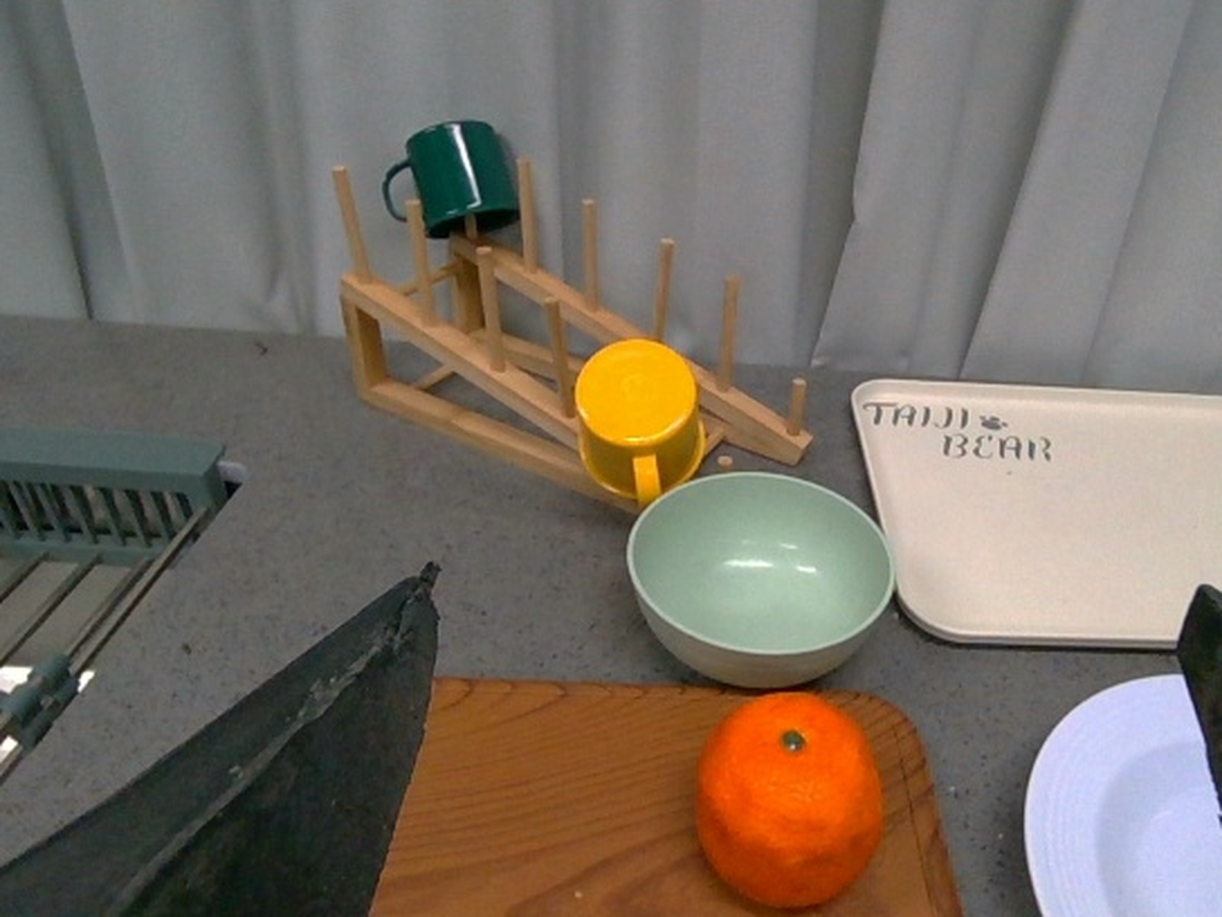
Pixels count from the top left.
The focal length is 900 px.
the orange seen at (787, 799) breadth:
0.071 metres
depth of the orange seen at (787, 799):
0.321 metres
